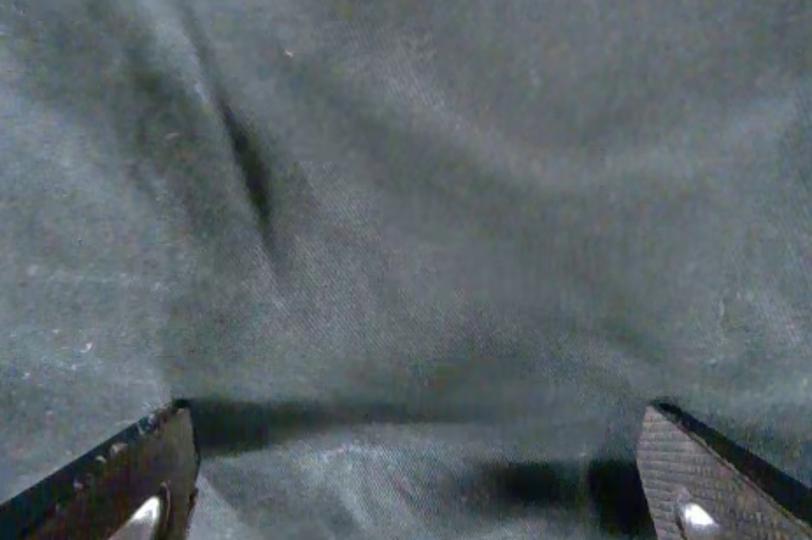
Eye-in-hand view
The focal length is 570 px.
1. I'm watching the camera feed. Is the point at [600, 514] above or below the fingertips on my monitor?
The point at [600, 514] appears below the fingertips in the photo.
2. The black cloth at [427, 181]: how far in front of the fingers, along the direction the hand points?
1.4 cm in the pointing direction.
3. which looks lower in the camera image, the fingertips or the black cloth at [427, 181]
The fingertips are lower in the camera image.
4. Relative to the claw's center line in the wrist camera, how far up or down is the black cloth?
Jog 3.9 cm up.
